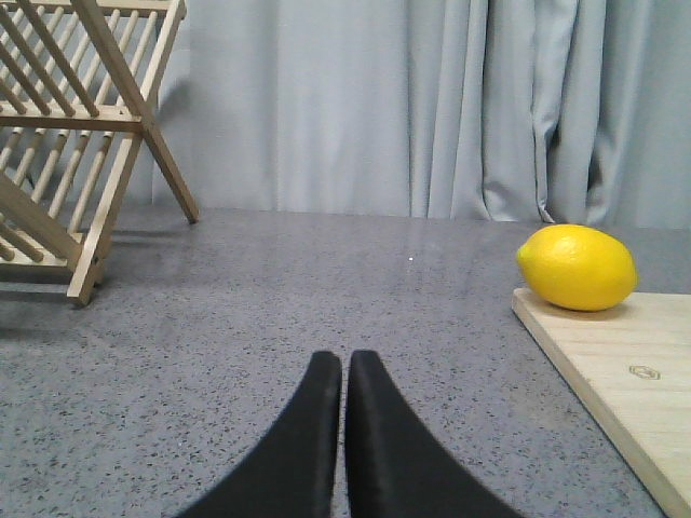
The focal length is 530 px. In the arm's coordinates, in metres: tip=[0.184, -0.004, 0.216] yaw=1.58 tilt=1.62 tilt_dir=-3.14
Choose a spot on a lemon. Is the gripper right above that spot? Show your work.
Lemon: at (574, 264)
Spot straight below the gripper: below the picture
Error right in the picture: about 0.164 m
Error up in the picture: about 0.241 m
Picture right, in the arm's axes = (cos(yaw), sin(yaw)) = (cos(1.58), sin(1.58)) = (-0.009, 1.000)
Picture up, in the arm's axes = (-sin(yaw), cos(yaw)) = (-1.000, -0.009)
Move = error right * picture right + error up * picture up = 0.164 * (-0.009, 1.000) + 0.241 * (-1.000, -0.009) = (-0.242, 0.162) m
New position = tip + move = (0.184, -0.004) + (-0.242, 0.162) = (-0.058, 0.158) m
Distance to move = sqrt((-0.242)^2 + 0.162^2) = 0.291 m
Lined up (within 0.02 m)? 0.291 >= 0.02, so no
